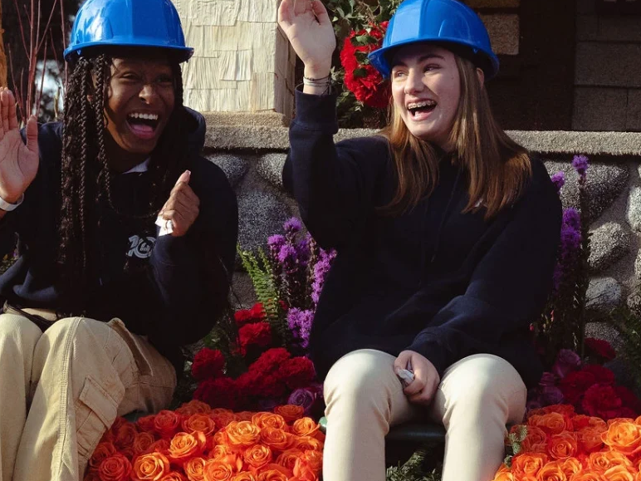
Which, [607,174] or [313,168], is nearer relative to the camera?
[313,168]

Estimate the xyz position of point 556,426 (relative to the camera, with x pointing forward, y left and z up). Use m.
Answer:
(3.13, -0.51, -0.40)

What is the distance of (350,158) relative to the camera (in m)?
3.52

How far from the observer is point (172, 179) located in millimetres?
3587

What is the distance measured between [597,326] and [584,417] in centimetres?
116

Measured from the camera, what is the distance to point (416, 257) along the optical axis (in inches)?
137

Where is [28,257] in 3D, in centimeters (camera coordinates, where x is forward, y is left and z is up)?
(351, 69, -4)

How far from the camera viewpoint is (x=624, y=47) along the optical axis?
21.1ft

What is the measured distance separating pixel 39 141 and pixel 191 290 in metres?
0.56

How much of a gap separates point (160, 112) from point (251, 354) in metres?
0.84

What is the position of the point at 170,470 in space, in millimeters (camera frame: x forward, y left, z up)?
(3153, 320, -494)

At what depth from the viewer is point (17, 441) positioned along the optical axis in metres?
3.11

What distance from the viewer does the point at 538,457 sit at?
2.94m

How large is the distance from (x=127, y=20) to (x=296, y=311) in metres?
1.03

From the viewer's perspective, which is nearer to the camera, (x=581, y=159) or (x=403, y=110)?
(x=403, y=110)

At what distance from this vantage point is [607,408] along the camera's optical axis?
352 cm

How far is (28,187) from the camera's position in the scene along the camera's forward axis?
3467 mm

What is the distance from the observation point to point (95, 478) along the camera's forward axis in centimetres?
319

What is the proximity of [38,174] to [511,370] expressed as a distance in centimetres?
123

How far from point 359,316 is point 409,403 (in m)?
0.36

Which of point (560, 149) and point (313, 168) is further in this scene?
point (560, 149)
